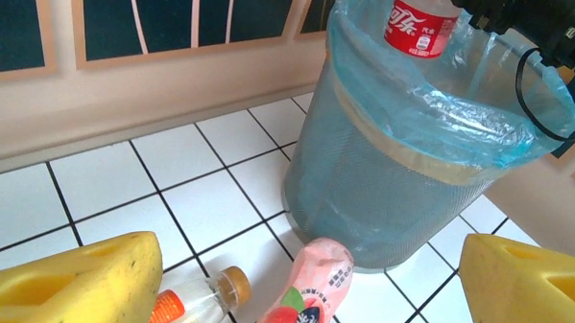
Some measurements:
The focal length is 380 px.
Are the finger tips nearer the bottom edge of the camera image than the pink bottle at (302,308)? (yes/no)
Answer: No
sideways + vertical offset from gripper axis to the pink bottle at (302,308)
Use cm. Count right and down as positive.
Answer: -0.5, 26.2
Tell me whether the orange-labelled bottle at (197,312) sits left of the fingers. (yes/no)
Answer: Yes
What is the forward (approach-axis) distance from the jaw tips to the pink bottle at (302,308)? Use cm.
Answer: 17.7
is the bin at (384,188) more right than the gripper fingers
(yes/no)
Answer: Yes
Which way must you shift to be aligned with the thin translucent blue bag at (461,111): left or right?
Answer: right
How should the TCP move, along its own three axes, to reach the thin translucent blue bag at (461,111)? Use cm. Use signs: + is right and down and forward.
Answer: 11.8, 5.7, 19.6
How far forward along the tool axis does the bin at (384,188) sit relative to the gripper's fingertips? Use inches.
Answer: 9.1
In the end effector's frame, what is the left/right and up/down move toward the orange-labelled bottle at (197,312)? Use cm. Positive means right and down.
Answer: -10.2, 24.7
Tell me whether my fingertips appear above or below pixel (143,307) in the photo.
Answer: Above
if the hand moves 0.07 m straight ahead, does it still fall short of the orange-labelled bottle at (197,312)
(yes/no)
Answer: Yes
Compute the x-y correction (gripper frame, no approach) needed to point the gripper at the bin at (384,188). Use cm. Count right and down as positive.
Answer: 7.5, 15.9
